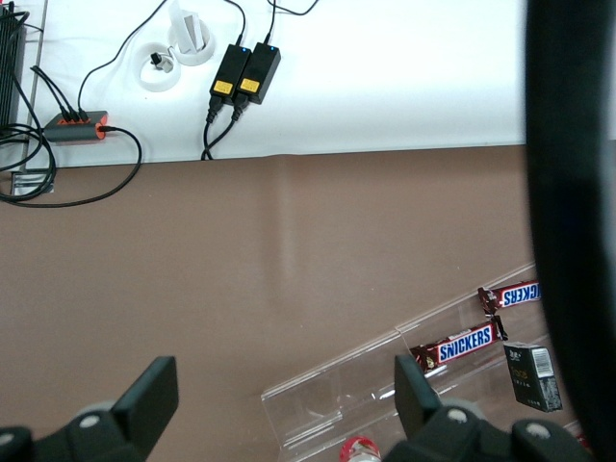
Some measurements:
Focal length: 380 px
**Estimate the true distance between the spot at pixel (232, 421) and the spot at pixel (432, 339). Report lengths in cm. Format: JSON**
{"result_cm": 31.4}

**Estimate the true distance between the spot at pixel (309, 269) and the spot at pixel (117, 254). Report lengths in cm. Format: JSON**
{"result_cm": 30.8}

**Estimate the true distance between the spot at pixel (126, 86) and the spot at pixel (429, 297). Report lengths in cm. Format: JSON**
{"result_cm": 63.2}

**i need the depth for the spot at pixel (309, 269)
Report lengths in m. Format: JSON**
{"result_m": 0.605}

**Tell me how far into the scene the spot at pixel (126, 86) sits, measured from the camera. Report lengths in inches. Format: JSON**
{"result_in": 26.8}

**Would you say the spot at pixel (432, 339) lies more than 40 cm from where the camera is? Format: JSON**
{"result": true}

